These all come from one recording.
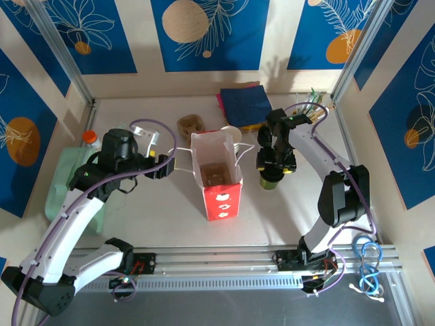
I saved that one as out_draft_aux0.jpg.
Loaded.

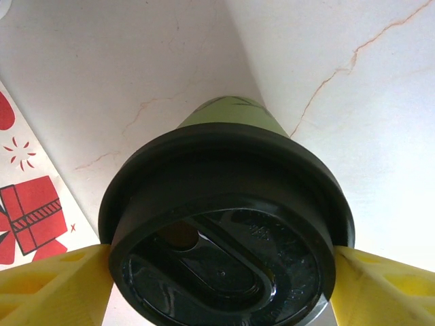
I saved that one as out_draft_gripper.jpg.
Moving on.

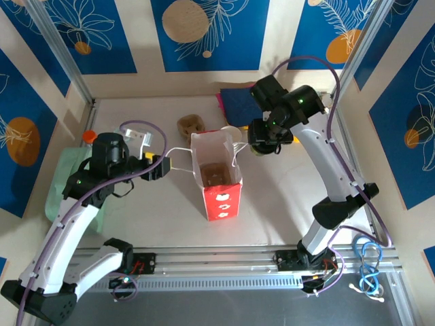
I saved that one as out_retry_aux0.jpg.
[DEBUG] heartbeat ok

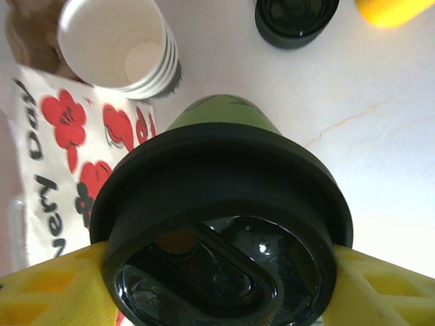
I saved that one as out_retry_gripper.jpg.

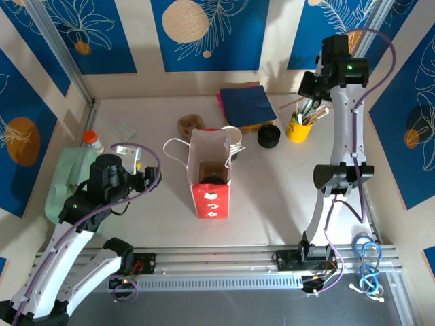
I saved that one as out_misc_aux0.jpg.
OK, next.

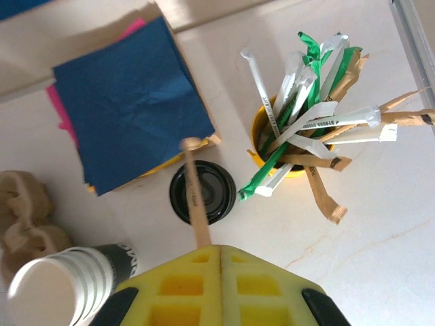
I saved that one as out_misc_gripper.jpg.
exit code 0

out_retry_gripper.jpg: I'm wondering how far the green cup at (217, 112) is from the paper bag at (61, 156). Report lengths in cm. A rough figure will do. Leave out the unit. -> 11
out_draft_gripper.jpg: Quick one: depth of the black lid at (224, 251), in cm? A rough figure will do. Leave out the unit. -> 8
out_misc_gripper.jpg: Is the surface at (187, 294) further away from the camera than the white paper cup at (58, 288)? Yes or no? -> no
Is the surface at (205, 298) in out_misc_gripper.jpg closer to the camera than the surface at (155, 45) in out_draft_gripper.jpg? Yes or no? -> yes
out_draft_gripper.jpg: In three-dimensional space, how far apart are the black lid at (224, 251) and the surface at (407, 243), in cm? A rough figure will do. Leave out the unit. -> 22
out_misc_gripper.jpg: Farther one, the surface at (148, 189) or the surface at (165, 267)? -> surface at (148, 189)
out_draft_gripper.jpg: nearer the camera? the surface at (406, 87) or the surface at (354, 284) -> surface at (354, 284)
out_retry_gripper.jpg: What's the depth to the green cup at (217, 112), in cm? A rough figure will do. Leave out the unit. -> 11
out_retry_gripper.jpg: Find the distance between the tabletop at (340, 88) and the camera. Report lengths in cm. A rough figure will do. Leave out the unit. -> 37
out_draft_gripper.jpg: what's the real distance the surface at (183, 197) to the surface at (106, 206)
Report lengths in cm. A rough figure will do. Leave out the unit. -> 3
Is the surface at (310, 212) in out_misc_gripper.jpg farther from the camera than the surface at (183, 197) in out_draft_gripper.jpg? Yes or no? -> yes
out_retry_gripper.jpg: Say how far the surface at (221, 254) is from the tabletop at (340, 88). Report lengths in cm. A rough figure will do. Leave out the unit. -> 36
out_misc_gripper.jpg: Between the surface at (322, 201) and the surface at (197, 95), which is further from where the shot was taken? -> surface at (197, 95)
